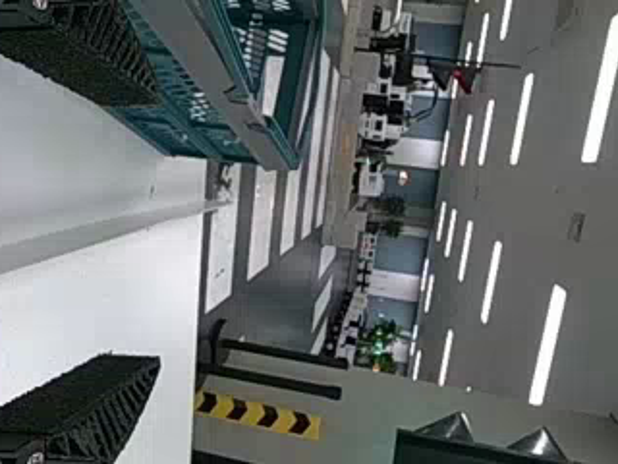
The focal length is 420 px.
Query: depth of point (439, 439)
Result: 5.3 feet
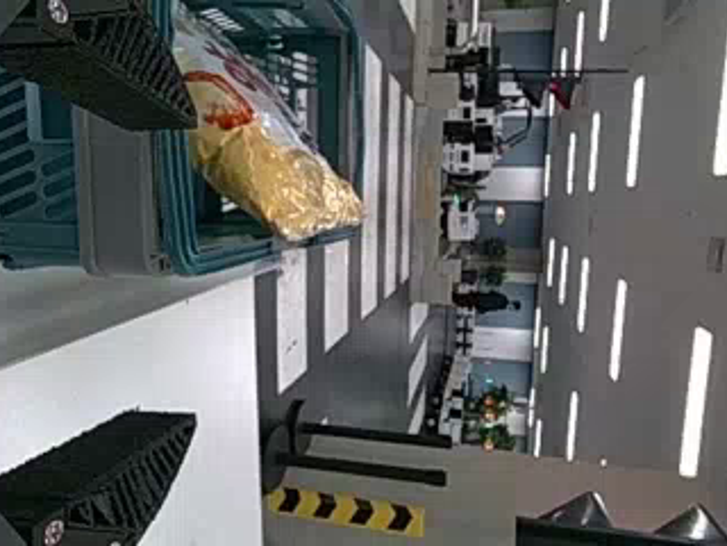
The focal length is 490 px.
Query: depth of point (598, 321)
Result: 23.3 feet
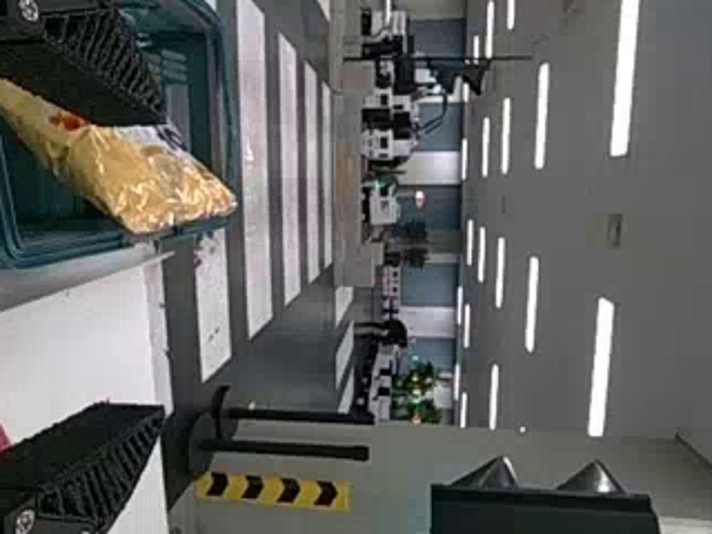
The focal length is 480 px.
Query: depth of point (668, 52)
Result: 10.2 feet
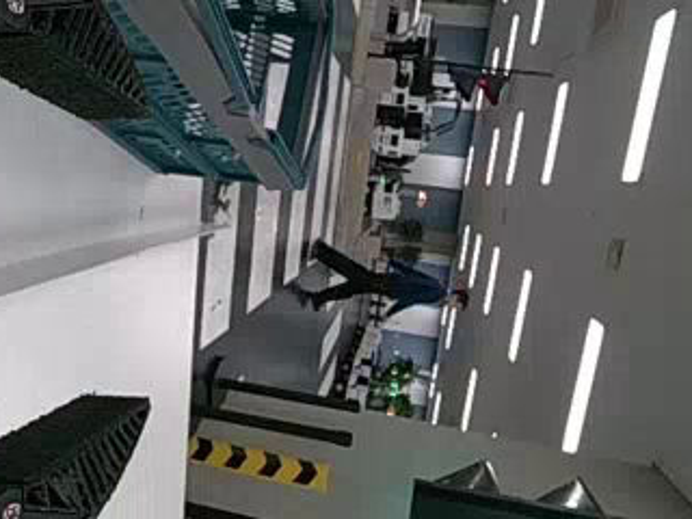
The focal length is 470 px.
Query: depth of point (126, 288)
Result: 1.5 feet
